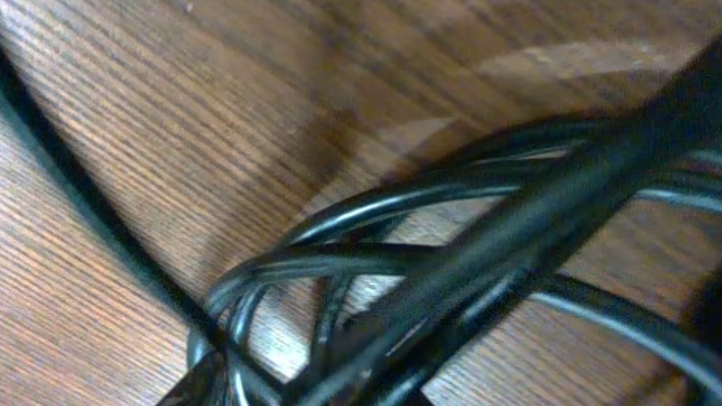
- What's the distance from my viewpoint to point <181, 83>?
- I'd say 9.3 centimetres.
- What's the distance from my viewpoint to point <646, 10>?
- I'd say 9.0 centimetres.
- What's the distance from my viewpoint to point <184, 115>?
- I'd say 9.6 centimetres.
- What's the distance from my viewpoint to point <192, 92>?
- I'd say 9.4 centimetres.
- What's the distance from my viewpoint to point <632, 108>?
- I'd say 9.7 centimetres.
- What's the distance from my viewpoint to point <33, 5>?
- I'd say 8.6 centimetres.
